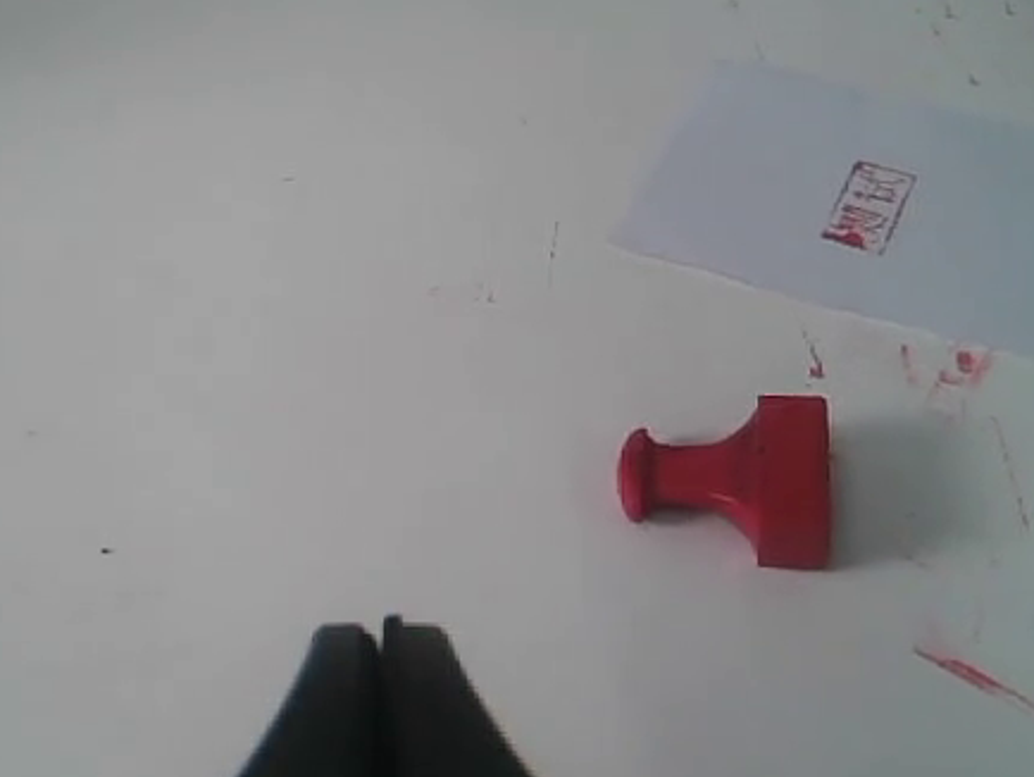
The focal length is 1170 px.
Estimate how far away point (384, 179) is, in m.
0.411
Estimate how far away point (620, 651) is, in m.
0.294
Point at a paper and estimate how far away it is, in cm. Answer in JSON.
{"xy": [949, 222], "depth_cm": 37.6}
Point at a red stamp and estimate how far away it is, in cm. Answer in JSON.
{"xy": [866, 218], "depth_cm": 38.0}
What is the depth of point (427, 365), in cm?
35.6
